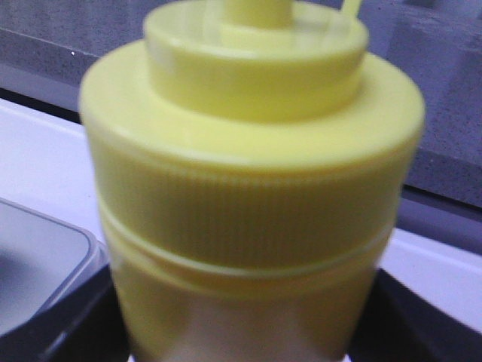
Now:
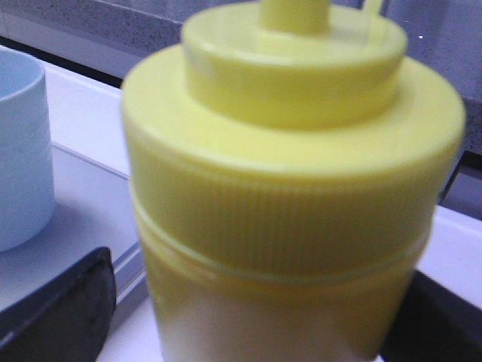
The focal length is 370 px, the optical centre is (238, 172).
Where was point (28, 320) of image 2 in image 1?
on the gripper
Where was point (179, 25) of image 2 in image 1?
[91, 55]
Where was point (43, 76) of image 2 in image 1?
out of view
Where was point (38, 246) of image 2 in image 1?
out of view
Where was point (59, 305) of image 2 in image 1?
on the gripper
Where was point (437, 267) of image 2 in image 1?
hidden
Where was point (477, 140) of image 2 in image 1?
hidden
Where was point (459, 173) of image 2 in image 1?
hidden
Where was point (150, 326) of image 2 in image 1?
hidden
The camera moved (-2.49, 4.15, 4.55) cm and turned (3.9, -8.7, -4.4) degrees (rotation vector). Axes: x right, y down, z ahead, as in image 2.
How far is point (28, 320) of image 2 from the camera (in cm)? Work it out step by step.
In image 1: it moves with the camera, so can't triangulate
Depth by eye ≈ 7.4 cm
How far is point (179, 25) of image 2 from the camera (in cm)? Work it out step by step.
In image 1: (91, 55)
Lens distortion: small
Without the rotation = (91, 55) rotated by (-3.9, 8.7, 4.4) degrees = (163, 79)
Disparity in y = 79 − 25 = 54 px
Pixels from centre = 79 − 172 = -93 px
Depth = (focal length × move down − pixels from centre × move ahead) ÷ disparity = (370 × 4.15 − (-93) × 4.55) ÷ 54 = (1535.5 − (-423.15)) ÷ 54 = 1958.65 ÷ 54 = 36.3 cm
